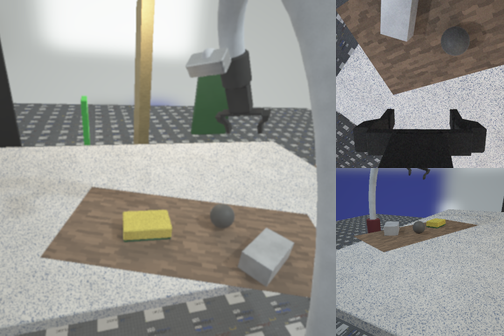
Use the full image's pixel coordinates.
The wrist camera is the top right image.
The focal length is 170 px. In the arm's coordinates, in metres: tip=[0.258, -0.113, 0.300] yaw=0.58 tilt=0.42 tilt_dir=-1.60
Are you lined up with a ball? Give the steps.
Ball: pixel (455, 40)
Where the gripper would land: (449, 47)
Error right in the picture ≈ 0.010 m
Error up in the picture ≈ 0.014 m
Picture right, in the arm's axes = (cos(yaw), sin(yaw)) = (cos(0.58), sin(0.58)) = (0.836, 0.548)
Picture up, in the arm's axes = (-sin(yaw), cos(yaw)) = (-0.548, 0.836)
Move = error right × picture right + error up × picture up = 0.010 × (0.836, 0.548) + 0.014 × (-0.548, 0.836) = (0.001, 0.017) m
New position = tip + move = (0.258, -0.113) + (0.001, 0.017) = (0.259, -0.096) m
Distance to move = √(0.001² + 0.017²) = 0.017 m
Lined up (within 0.02 m)? 0.017 < 0.02, so yes
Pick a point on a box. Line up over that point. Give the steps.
Box: pixel (399, 12)
Where the gripper would land: (449, 47)
Error right in the picture ≈ -0.113 m
Error up in the picture ≈ 0.057 m
Picture right, in the arm's axes = (cos(yaw), sin(yaw)) = (cos(0.58), sin(0.58)) = (0.836, 0.548)
Picture up, in the arm's axes = (-sin(yaw), cos(yaw)) = (-0.548, 0.836)
Move = error right × picture right + error up × picture up = -0.113 × (0.836, 0.548) + 0.057 × (-0.548, 0.836) = (-0.126, -0.014) m
New position = tip + move = (0.258, -0.113) + (-0.126, -0.014) = (0.132, -0.127) m
Distance to move = √((-0.126)² + (-0.014)²) = 0.127 m
Lined up before moving (within 0.02 m)? 0.127 ≥ 0.02, so no
